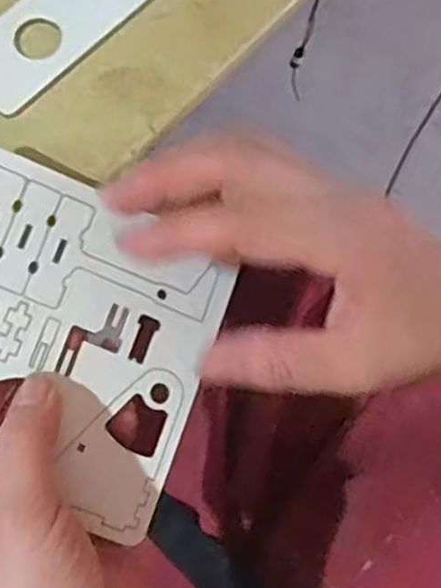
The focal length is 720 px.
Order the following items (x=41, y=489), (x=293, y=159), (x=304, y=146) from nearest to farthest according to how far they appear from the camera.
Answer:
(x=41, y=489), (x=293, y=159), (x=304, y=146)

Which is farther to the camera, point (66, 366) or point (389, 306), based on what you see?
point (66, 366)

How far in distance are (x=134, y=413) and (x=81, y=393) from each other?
0.99 inches

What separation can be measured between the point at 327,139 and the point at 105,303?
1.01 meters

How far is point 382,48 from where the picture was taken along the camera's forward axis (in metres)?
1.23

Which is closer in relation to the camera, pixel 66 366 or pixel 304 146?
pixel 66 366

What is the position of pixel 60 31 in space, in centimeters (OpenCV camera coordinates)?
(-8.0, -12.9, 37.0)

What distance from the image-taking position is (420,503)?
336 mm

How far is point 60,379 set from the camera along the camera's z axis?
0.996ft

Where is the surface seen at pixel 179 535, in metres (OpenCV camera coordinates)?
(-0.026, 0.159, 0.461)

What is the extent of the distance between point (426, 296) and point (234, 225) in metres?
0.08

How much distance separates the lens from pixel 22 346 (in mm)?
302

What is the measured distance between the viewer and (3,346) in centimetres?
30.0

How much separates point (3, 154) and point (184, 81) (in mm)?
100

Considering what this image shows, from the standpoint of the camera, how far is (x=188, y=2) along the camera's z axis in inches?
15.11

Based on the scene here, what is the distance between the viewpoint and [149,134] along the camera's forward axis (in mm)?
356

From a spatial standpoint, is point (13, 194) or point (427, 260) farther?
point (13, 194)

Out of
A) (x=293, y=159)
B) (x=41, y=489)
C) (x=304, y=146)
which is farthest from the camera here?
(x=304, y=146)

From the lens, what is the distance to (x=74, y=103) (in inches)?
14.10

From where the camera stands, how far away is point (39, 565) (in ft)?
0.81

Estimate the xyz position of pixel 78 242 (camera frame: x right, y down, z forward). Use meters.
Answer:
(-0.063, -0.023, 0.321)

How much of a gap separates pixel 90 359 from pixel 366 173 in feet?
3.46
